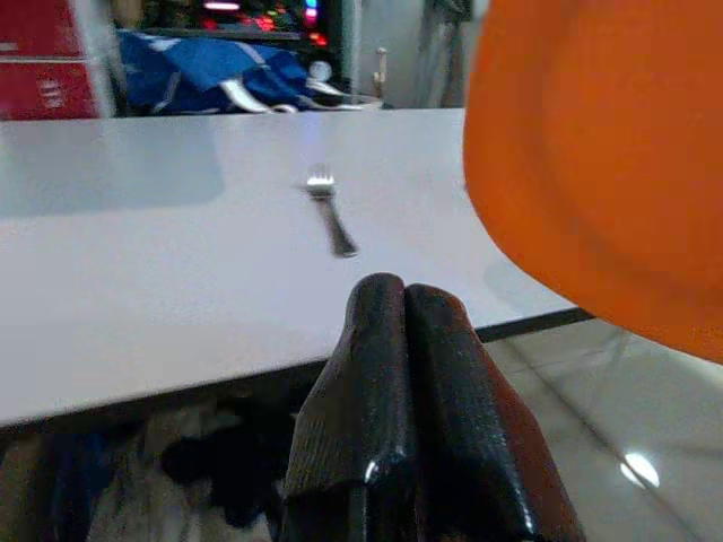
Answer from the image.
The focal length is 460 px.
From the lens, the spot at pixel (85, 107) is about 780 mm away.
Measured from the camera, the spot at pixel (545, 149) is 214 mm away.
The spot at pixel (49, 291) has a depth from the camera of 310 mm.
The distance from the camera to the spot at pixel (318, 279) exceeds that to the spot at pixel (582, 104) by 148 mm.
Relative to the camera, the spot at pixel (312, 291) sits at a depth of 329 mm.
